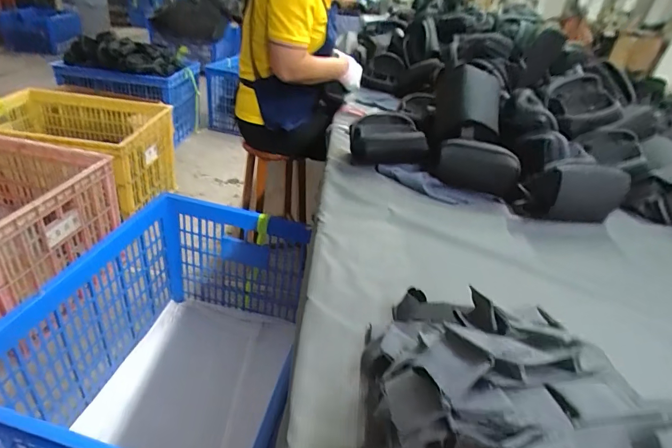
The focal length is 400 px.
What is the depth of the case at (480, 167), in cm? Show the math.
Opposite edges: (431, 157), (520, 176)
Real size ≈ 19.7 cm
Apparent size = √((520 - 431)² + (176 - 157)²) = 91 px
Distance = focal length × real size / apparent size = 400 × 19.7 / 91 = 86.6 cm
